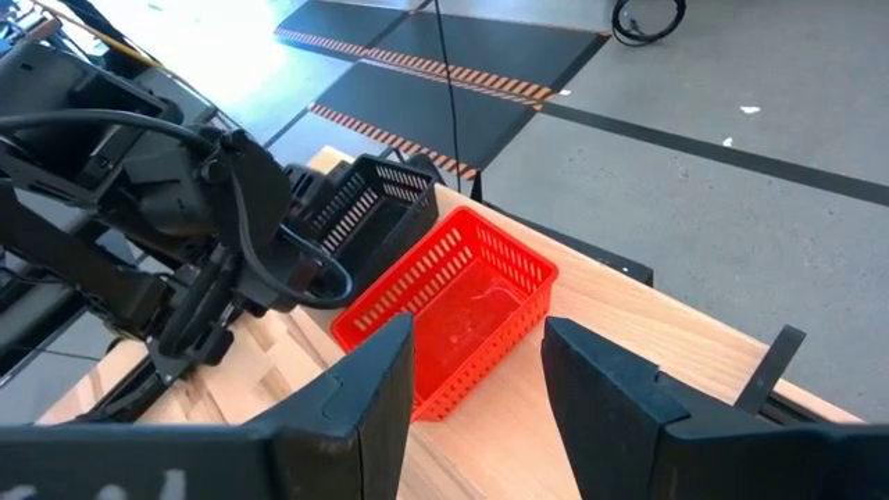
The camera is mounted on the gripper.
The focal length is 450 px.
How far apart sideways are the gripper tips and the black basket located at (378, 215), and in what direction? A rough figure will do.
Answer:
Seen from the wrist camera, the black basket located at (378, 215) is offset from the fingertips by 9 cm left.
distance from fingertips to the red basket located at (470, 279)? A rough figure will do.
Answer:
From the end effector fingertips to the red basket located at (470, 279) it is 31 cm.
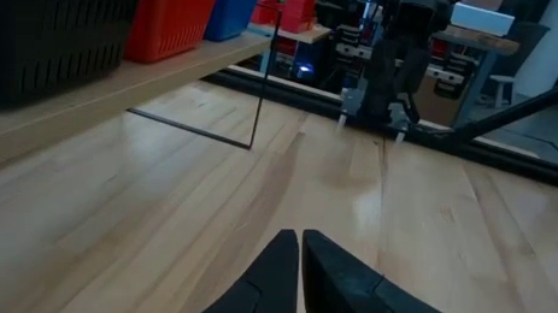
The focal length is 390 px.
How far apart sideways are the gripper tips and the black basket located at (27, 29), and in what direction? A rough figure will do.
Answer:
Seen from the wrist camera, the black basket located at (27, 29) is offset from the fingertips by 10 cm left.
